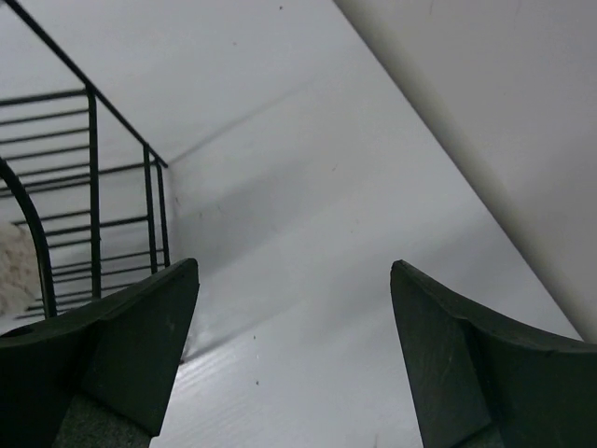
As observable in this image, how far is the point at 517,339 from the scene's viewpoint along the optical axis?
7.1cm

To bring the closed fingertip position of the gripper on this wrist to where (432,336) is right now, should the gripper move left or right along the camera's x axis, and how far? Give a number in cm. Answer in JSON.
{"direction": "right", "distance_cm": 4.0}

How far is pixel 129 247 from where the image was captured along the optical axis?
358mm

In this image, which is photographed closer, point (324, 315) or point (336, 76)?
point (324, 315)

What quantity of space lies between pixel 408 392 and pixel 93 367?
30.8 centimetres

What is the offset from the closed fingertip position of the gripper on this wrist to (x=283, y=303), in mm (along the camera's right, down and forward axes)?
(-16, 58, 196)

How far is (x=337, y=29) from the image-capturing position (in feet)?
1.378

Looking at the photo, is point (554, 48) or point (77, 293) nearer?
point (554, 48)

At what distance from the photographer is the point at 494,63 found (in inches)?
11.19

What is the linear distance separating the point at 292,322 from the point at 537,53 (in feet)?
0.937

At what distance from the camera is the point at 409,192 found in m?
0.372

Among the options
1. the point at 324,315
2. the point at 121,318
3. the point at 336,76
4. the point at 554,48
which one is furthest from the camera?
the point at 336,76

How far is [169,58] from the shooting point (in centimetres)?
41.1

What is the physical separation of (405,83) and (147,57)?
291 mm

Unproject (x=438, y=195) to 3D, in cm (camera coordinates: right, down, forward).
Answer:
(13.4, -2.6, 37.1)

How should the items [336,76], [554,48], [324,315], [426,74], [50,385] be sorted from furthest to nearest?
[336,76]
[426,74]
[324,315]
[554,48]
[50,385]

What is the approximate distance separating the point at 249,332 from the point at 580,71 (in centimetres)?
31.9

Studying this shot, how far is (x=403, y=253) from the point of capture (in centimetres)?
35.7

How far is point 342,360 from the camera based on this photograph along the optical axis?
33.3 centimetres

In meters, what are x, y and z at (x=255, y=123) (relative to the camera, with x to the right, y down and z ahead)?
(-0.055, -0.104, 0.390)

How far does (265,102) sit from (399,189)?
0.172 m

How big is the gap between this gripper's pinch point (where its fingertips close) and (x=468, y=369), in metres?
0.084

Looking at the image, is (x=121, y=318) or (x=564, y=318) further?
(x=564, y=318)

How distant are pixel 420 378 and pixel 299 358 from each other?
0.240 m

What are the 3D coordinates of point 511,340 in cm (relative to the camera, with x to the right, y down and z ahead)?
(3.9, 2.3, 7.0)

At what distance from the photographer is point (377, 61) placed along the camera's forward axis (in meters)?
0.410

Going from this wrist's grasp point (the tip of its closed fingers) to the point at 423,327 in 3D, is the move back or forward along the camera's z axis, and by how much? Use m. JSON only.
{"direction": "back", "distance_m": 0.043}
